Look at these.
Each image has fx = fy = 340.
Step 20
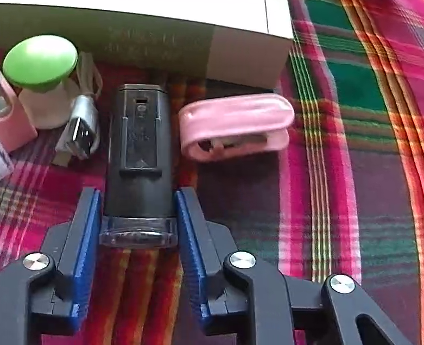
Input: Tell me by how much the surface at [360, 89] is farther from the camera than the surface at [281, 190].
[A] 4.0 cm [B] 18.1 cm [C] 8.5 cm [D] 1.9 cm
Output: A
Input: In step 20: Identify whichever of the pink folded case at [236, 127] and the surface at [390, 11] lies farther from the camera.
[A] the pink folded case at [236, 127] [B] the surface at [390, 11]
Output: B
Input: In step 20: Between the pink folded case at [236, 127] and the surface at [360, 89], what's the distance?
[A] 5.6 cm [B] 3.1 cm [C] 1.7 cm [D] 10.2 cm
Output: D
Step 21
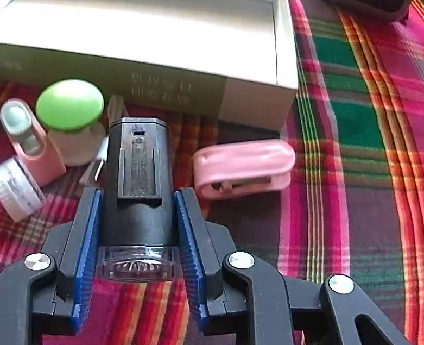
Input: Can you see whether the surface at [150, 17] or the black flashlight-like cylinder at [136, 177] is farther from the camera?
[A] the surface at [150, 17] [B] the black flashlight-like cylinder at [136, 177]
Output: A
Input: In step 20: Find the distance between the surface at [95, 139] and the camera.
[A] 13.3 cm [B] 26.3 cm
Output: A
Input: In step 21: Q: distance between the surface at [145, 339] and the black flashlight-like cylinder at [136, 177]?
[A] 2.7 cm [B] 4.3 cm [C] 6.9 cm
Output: C
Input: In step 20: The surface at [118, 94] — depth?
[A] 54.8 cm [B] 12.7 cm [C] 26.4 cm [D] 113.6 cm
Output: B
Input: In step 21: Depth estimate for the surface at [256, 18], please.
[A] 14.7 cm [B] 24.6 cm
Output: B
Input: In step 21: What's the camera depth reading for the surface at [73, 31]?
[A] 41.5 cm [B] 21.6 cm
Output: B
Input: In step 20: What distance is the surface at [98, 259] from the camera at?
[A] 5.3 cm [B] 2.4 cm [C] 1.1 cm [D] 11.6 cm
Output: D
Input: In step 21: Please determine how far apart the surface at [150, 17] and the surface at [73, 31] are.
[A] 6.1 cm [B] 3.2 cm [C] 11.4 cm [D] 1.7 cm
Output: A
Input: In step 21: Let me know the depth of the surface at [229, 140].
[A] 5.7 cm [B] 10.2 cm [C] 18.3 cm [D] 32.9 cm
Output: C
